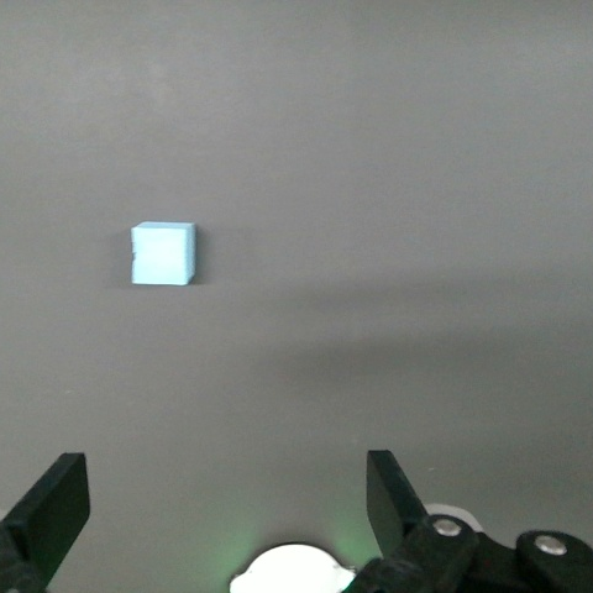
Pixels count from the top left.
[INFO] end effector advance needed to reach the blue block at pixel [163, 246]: 36.0 cm.
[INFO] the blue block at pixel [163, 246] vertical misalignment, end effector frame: 9.1 cm up.
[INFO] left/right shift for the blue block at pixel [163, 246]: 9.3 cm to the left.
